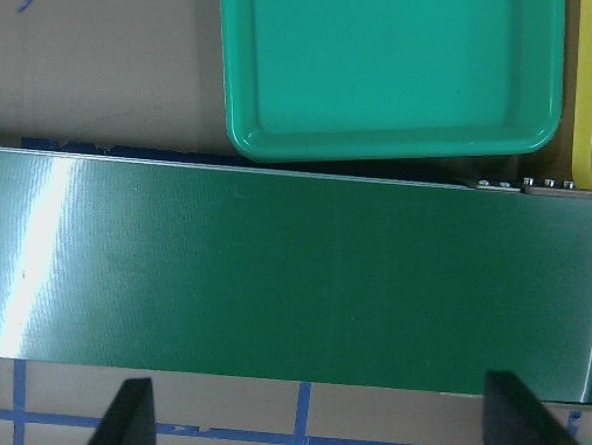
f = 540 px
The distance separating the green tray at (391, 33) from the fingertips is 0.33 m.
